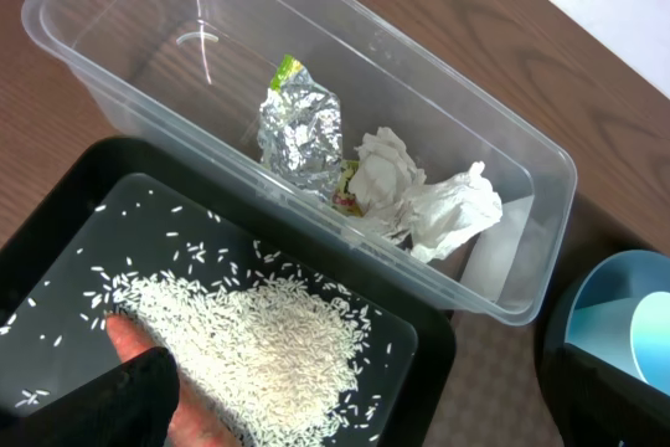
Tell me how far the end effector's fingertips are from the light-blue cup.
31.9 centimeters.

Estimate the sideways and vertical offset of the foil wrapper from the gripper's line of sight.
Left: 4.0 centimeters and up: 2.1 centimeters.

The black tray seen at (63, 229): nearer than 42 centimeters to the end effector's fingertips? (yes/no)
Yes.

depth of the foil wrapper
28.4 centimeters.

